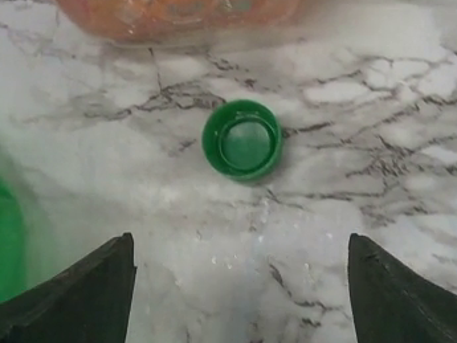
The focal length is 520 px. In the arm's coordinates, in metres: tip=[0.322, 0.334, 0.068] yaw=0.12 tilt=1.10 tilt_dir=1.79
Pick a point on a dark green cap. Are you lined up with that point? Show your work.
Dark green cap: pixel (241, 139)
Where the gripper would land, going straight down: (270, 257)
Offset right in the image ≈ -0.010 m
Offset up in the image ≈ 0.045 m
Image right, in the arm's axes = (cos(yaw), sin(yaw)) = (cos(0.12), sin(0.12)) = (0.993, 0.120)
Image up, in the arm's axes = (-sin(yaw), cos(yaw)) = (-0.120, 0.993)
Move = offset right · image right + offset up · image up = -0.010 · (0.993, 0.120) + 0.045 · (-0.120, 0.993) = (-0.015, 0.043) m
New position = tip + move = (0.322, 0.334) + (-0.015, 0.043) = (0.307, 0.377) m
Length of the move = √((-0.015)² + 0.043²) = 0.046 m
Lined up (within 0.02 m)? 0.046 ≥ 0.02, so no
